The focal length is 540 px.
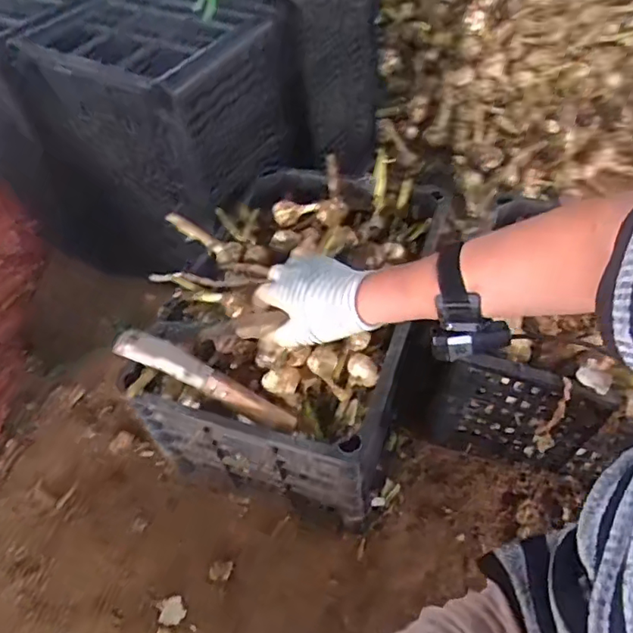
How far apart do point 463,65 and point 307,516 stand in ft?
3.398

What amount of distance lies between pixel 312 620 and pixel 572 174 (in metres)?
0.958

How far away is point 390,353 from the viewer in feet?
1.938

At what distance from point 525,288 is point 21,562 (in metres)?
0.703

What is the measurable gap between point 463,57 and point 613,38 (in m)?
0.435

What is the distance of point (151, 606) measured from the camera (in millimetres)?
663

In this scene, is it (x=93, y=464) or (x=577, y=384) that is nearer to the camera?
(x=577, y=384)

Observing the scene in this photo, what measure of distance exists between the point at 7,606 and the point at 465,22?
52.27 inches

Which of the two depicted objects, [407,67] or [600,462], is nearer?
[600,462]

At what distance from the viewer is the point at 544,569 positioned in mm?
385

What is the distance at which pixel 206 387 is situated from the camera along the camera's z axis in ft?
1.953

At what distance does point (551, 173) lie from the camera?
3.589 ft

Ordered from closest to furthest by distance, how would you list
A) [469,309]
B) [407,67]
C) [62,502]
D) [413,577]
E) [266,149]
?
[469,309] < [413,577] < [62,502] < [266,149] < [407,67]

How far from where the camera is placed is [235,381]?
0.598 metres

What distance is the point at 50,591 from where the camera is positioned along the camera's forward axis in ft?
2.226

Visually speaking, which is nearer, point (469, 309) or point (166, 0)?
point (469, 309)

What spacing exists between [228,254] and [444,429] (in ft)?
1.268

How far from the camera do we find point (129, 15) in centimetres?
76.7

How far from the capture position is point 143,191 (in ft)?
2.760

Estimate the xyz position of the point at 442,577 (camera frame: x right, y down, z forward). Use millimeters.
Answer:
(157, 326, 668)

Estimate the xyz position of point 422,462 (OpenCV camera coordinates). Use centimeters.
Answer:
(15.0, 20.6, 75.7)

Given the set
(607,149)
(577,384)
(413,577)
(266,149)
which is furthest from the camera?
(607,149)

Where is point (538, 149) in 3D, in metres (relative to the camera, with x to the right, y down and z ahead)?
(0.462, -0.347, 1.114)
